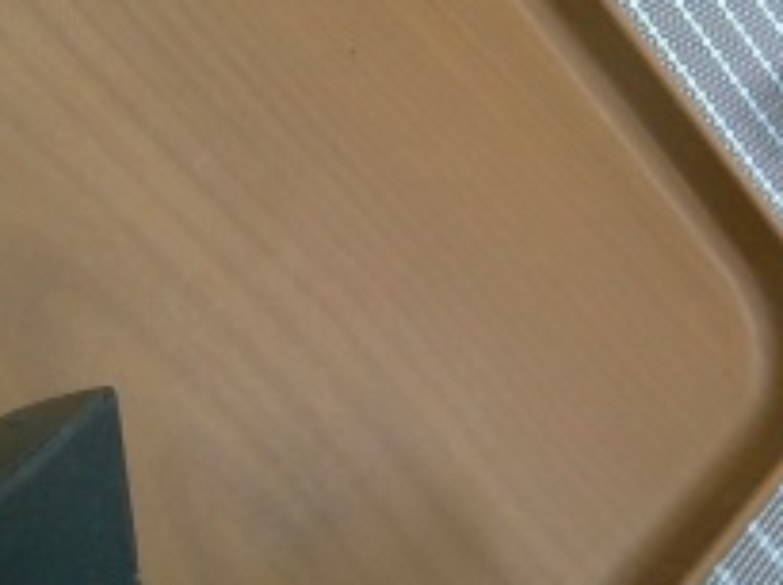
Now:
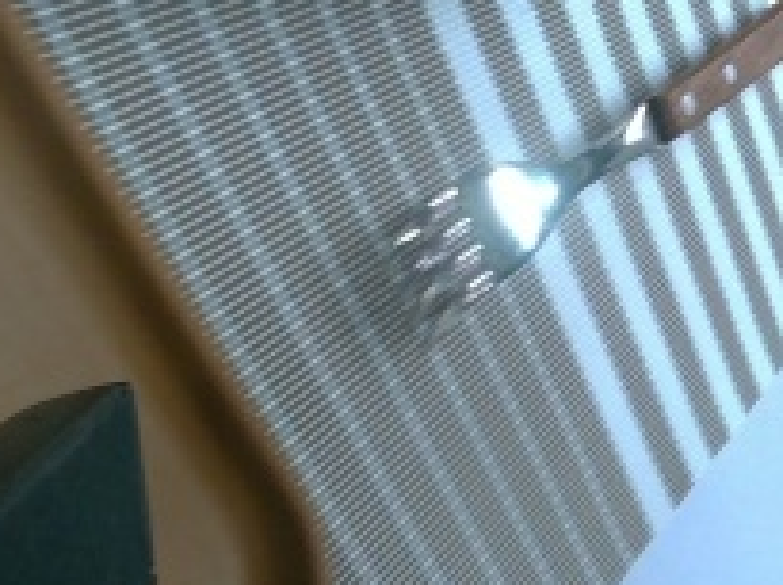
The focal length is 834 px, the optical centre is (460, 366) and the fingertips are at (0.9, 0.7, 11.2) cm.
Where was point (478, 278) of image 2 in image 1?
out of view
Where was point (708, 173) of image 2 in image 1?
out of view
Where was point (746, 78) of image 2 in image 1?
out of view
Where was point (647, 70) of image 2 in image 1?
out of view
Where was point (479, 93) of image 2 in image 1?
out of view
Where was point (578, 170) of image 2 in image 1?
out of view
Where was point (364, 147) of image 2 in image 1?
[755, 20]
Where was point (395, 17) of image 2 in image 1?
out of view
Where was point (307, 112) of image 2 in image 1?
out of view
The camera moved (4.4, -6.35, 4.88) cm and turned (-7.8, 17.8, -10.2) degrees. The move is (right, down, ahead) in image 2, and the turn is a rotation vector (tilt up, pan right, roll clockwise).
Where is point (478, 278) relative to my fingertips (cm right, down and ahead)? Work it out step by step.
Same point in image 1: out of view, so can't triangulate
Depth ≈ 17.8 cm
Right of the camera = (x - centre x) × depth / focal length = (478 - 460) × 17.8 / 834 = 0.4 cm
Down from the camera = (y - centre y) × depth / focal length = (278 - 366) × 17.8 / 834 = -1.9 cm
From the fingertips = (right, down, depth) - fingertips = (0.4, -1.9, 17.8) - (0.9, 0.7, 11.2) = (-0.5, -2.6, 6.6) cm
Is that point where the fingertips would close? no
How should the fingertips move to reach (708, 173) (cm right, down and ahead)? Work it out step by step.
Same point in image 1: out of view, so can't triangulate
Depth ≈ 24.0 cm
Right of the camera = (x - centre x) × depth / focal length = (708 - 460) × 24.0 / 834 = 7.1 cm
Down from the camera = (y - centre y) × depth / focal length = (173 - 366) × 24.0 / 834 = -5.6 cm
From the fingertips = (right, down, depth) - fingertips = (7.1, -5.6, 24.0) - (0.9, 0.7, 11.2) = (6.2, -6.3, 12.8) cm
Is that point where the fingertips would close? no
